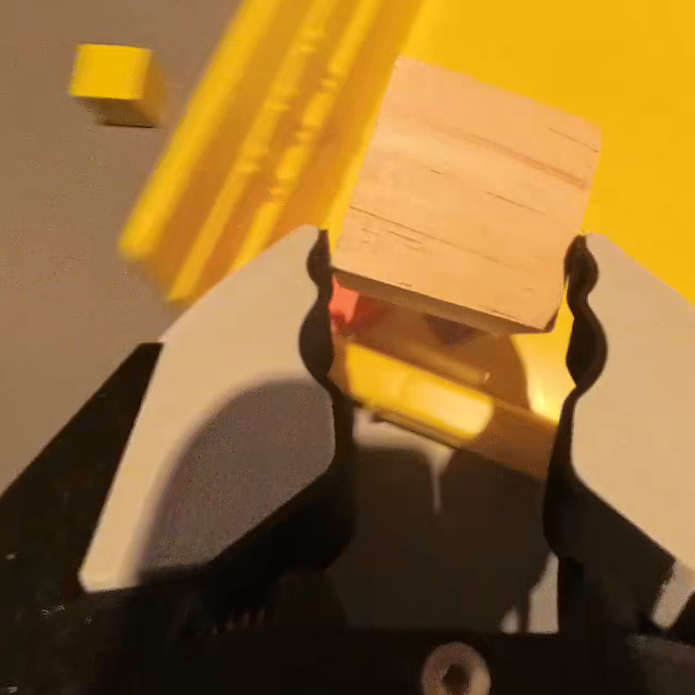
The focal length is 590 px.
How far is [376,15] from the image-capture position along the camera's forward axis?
220mm

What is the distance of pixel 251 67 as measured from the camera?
0.555 feet

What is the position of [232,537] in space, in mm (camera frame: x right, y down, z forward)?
(-11, 20, 70)

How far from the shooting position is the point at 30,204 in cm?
28.4

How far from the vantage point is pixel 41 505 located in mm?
76

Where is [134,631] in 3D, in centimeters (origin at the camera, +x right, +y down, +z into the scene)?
(-1.9, 2.6, 6.4)

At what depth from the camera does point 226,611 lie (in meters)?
0.073

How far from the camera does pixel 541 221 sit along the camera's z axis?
12.2 centimetres

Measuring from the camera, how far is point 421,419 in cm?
19.6

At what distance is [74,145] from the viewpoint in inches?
11.19

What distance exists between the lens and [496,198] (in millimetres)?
121

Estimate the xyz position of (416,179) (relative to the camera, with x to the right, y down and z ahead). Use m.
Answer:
(0.016, -0.037, 0.123)
